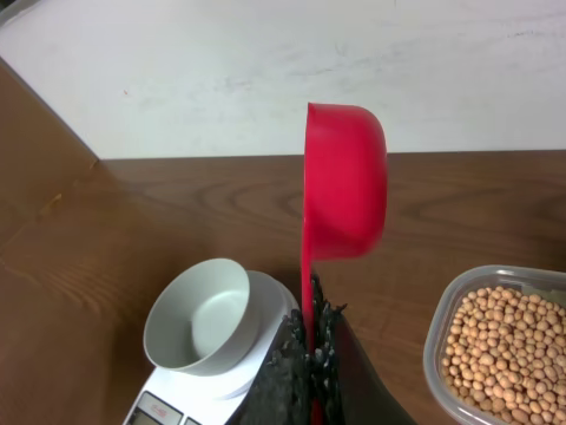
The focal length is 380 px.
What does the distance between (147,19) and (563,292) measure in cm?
61.5

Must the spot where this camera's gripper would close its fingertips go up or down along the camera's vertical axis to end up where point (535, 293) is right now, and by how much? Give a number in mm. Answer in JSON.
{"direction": "down", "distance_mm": 24}

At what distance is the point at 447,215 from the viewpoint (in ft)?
1.382

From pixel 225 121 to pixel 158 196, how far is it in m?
0.215

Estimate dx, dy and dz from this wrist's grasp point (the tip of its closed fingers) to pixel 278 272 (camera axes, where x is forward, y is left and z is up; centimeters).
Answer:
(38.3, 0.9, -4.0)

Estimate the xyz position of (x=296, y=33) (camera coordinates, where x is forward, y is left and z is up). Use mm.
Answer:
(468, -17, 220)

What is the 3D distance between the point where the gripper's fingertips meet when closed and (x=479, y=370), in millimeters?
210

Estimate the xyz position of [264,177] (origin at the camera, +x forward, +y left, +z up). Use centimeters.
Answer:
(63.7, 2.9, 5.7)

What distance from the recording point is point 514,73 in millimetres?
379

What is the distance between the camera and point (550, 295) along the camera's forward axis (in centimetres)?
25.9

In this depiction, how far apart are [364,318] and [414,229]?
0.119m

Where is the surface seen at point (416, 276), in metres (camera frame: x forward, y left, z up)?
(0.386, -0.138, -0.066)

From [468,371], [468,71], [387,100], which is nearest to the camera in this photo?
[468,371]

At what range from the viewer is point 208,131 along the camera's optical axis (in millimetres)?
716

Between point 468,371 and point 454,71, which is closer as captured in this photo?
point 468,371

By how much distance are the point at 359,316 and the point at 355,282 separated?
0.139ft

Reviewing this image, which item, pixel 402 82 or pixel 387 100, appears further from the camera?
pixel 387 100

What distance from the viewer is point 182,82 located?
64.7 cm

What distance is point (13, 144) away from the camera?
92.4 centimetres

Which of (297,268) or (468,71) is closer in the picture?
(468,71)

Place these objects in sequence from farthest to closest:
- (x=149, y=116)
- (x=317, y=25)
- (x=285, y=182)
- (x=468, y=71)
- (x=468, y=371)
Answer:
1. (x=149, y=116)
2. (x=285, y=182)
3. (x=317, y=25)
4. (x=468, y=71)
5. (x=468, y=371)

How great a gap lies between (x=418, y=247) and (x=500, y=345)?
0.558ft

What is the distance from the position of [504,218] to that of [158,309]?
0.372m

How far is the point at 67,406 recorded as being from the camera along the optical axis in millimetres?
482

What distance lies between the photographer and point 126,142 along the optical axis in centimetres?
91.3

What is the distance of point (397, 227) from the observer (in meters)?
0.441

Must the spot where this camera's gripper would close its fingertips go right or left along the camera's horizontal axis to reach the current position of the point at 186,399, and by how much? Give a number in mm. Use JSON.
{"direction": "left", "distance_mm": 99}
